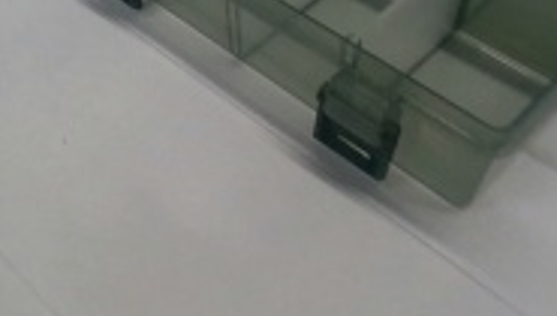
Query: Could you figure out which of point x=230, y=103 and point x=34, y=260 is farther away?
Result: Point x=230, y=103, it's more distant.
Query: Give me the depth of point x=401, y=97. I need it in cm. Round it.
Result: Somewhere near 19 cm.
Query: Of the two, point x=368, y=248 and point x=127, y=49, which one is farther back?
Result: Looks like point x=127, y=49.
Query: Less than 50 cm from the camera: is that where point x=218, y=145 is? Reply YES or NO.
Result: YES
Query: Quick one: depth of point x=420, y=151 (cm)? Round it.
Result: 20 cm.
